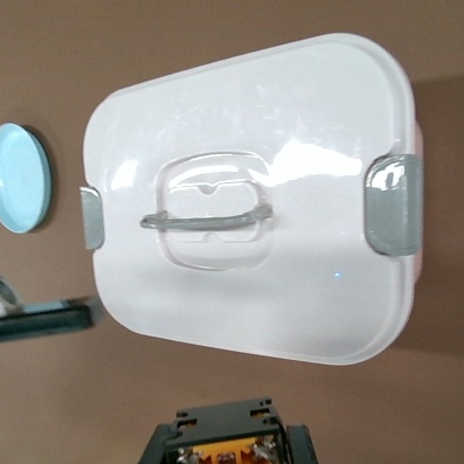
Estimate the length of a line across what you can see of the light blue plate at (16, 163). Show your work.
True size ≈ 18.3 cm
Edge pixels: (18, 125), (18, 232)
Size in the image = 232 - 125 = 107 px
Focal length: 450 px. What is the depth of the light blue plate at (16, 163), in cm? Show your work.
Distance = focal length * true size / size in the image = 450 * 18.3 / 107 = 77.0 cm
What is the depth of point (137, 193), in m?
0.427
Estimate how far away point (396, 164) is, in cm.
29.3
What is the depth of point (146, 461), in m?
0.132
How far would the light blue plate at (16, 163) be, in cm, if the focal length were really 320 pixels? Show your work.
Distance = focal length * true size / size in the image = 320 * 18.3 / 107 = 54.7 cm
